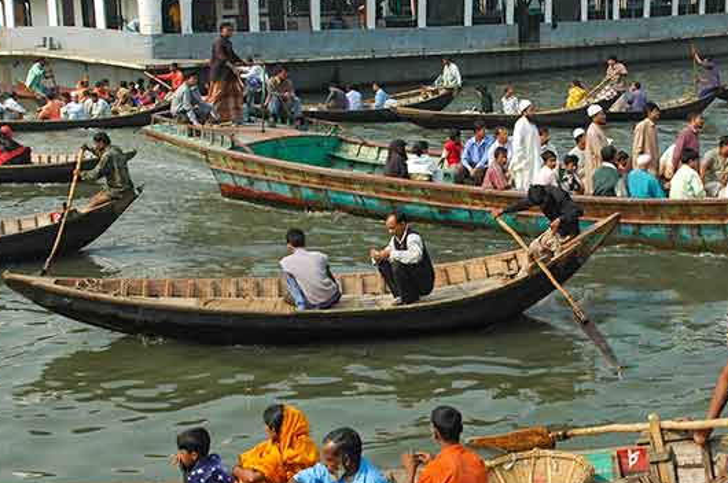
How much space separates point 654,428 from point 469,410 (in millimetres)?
2989

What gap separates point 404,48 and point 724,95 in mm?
10499

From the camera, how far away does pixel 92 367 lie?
10.5m

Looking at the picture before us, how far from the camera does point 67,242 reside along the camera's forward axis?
1417 centimetres

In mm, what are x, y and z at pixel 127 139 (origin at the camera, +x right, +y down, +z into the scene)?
(-5076, -2198, 23906)

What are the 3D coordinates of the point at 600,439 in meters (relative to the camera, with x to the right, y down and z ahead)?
(1.87, 1.57, 8.37)

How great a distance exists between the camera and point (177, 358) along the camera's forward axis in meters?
10.6

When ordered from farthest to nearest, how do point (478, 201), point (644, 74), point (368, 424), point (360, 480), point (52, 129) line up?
point (644, 74)
point (52, 129)
point (478, 201)
point (368, 424)
point (360, 480)

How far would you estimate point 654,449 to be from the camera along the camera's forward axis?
6.29 m

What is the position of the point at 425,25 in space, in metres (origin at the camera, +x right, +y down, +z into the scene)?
(1.98, -6.95, 34.83)

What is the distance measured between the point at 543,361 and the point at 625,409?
133 centimetres

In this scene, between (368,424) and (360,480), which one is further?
(368,424)

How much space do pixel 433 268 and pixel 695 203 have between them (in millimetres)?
3844

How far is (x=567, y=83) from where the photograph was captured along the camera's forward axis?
34.2m

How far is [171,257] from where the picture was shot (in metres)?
14.8

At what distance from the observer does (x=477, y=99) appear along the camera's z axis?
31160 millimetres

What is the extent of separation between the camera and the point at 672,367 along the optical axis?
32.7 feet

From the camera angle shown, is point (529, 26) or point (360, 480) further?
point (529, 26)

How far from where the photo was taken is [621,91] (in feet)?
83.6

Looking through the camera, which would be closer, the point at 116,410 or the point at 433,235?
the point at 116,410

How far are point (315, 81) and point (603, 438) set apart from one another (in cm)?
2375

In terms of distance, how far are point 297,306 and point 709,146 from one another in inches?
578

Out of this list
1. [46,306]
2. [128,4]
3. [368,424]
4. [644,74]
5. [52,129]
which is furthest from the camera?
[644,74]
